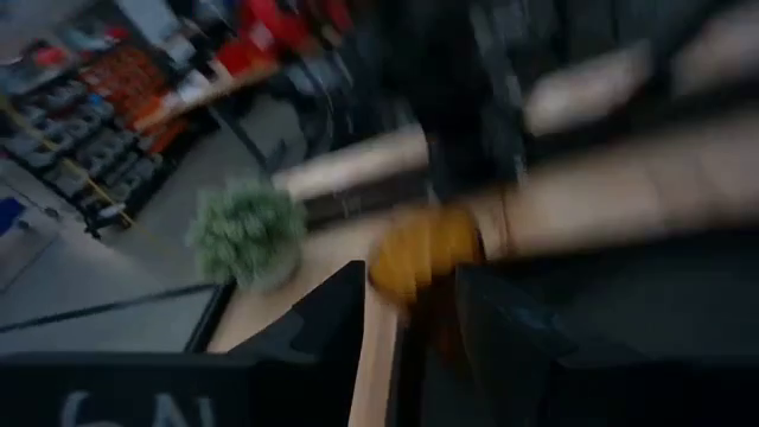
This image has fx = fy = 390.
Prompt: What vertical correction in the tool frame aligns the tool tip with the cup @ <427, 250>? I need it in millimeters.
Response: 63 millimeters down

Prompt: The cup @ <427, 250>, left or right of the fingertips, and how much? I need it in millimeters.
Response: 22 millimeters to the right

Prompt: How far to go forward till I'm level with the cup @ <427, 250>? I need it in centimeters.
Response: 15.8 centimeters

